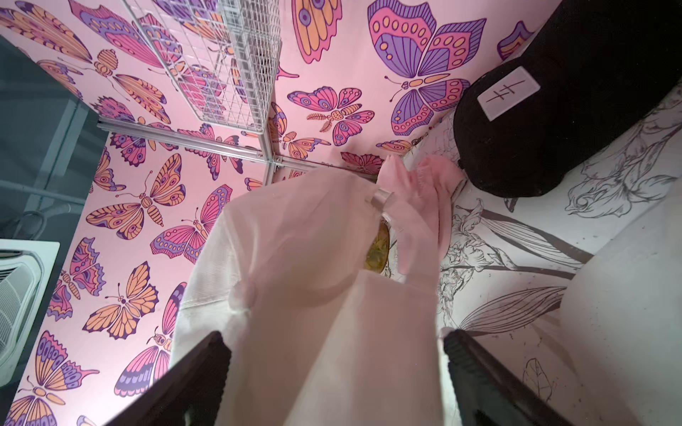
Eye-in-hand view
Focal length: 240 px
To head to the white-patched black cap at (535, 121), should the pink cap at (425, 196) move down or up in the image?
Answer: up
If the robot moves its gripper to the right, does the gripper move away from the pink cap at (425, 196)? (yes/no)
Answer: no
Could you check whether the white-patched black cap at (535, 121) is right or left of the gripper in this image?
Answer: right
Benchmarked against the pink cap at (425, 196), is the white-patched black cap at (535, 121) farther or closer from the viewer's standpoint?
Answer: closer
